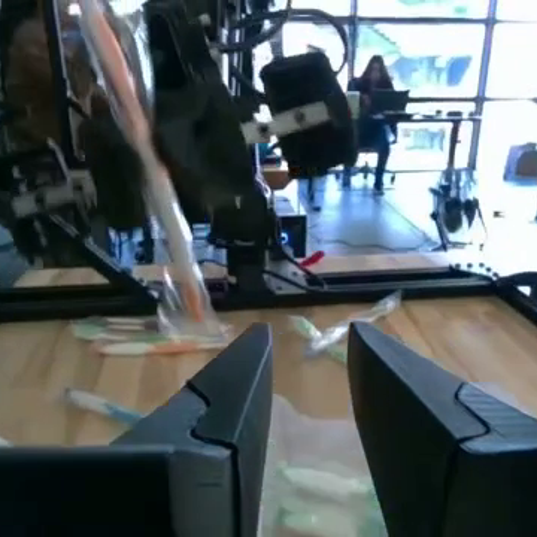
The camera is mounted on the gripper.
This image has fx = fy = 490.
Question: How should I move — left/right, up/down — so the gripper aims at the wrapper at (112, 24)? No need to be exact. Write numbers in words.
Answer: Nine centimetres left; eight centimetres up

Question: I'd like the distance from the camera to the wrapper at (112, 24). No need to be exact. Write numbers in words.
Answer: Twenty-four centimetres

